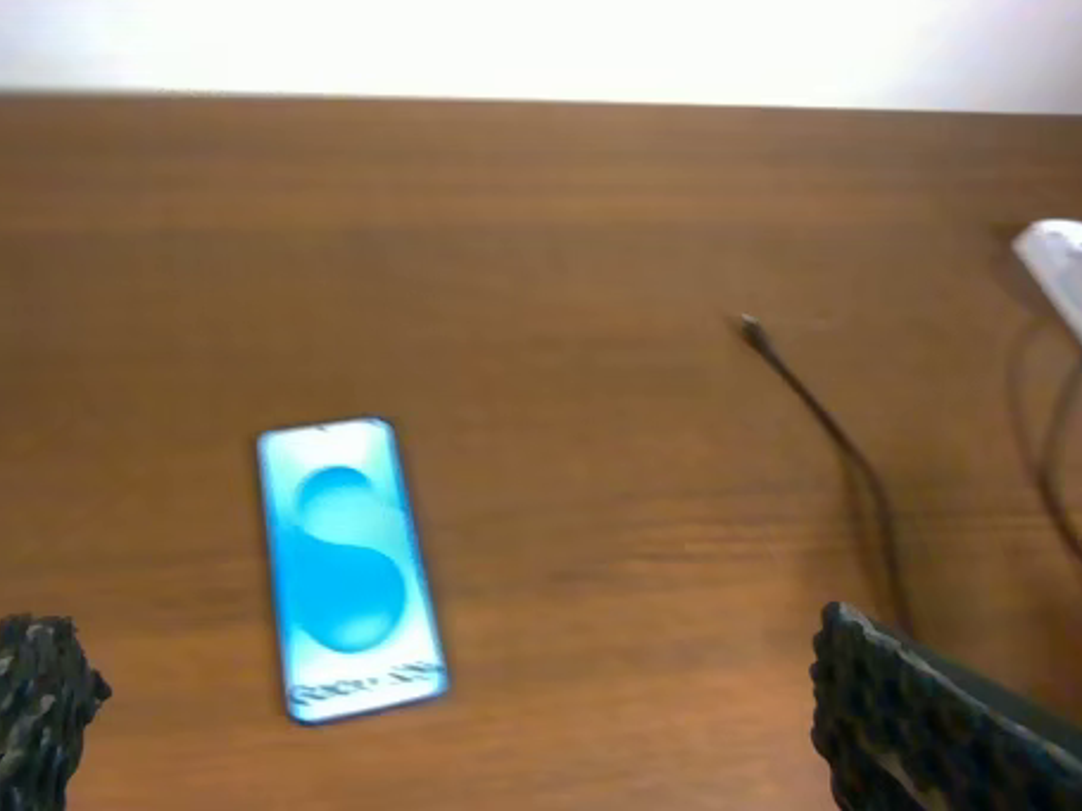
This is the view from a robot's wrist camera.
Where along the depth axis is the slim rectangular blue-screened phone, counting from the camera (inches)? Use a full sentence. -> From where the picture was taken, the slim rectangular blue-screened phone is about 14.8 in away.
What's the biggest dimension of the slim rectangular blue-screened phone (inches)? Use a full sentence. -> At its longest, the slim rectangular blue-screened phone measures roughly 6.1 in.
Looking at the slim rectangular blue-screened phone, how wide is it (inches)? Use a full sentence. -> To grasp the slim rectangular blue-screened phone, the gripper must open about 2.9 in.
